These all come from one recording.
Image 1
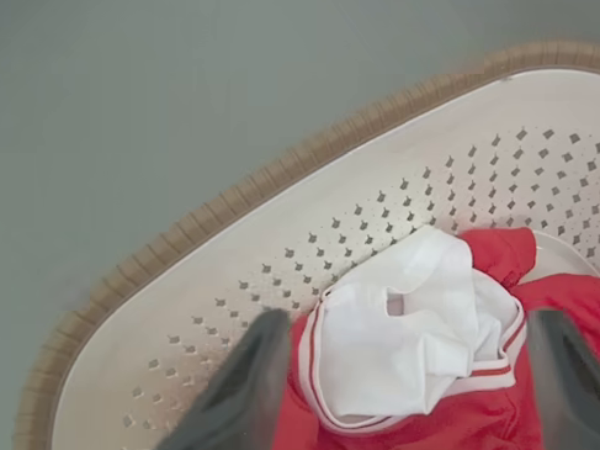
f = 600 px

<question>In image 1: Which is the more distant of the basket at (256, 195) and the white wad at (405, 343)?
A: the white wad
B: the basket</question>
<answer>A</answer>
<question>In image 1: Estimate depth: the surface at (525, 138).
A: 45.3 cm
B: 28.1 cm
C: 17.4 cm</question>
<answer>B</answer>
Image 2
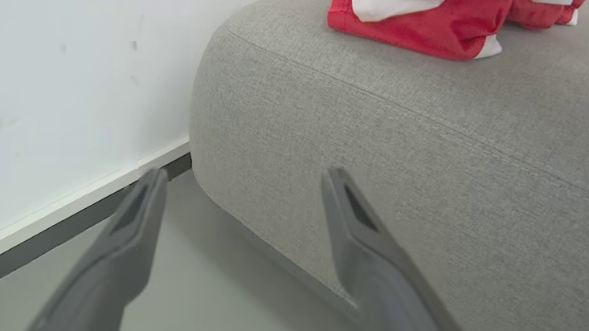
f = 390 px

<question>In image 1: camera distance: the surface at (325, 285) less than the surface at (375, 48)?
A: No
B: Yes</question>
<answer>B</answer>
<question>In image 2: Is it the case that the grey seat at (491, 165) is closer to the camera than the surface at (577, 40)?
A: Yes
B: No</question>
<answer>A</answer>
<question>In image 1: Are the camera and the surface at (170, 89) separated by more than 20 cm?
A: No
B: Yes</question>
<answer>B</answer>
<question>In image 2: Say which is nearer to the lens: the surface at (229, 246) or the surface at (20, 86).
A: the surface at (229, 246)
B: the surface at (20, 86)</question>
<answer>B</answer>
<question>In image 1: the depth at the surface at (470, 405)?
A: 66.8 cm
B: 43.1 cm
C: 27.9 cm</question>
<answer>C</answer>
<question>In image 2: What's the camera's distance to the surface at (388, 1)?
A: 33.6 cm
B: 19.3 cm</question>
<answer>A</answer>
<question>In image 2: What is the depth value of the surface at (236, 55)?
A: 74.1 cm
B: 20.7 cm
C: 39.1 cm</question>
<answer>C</answer>
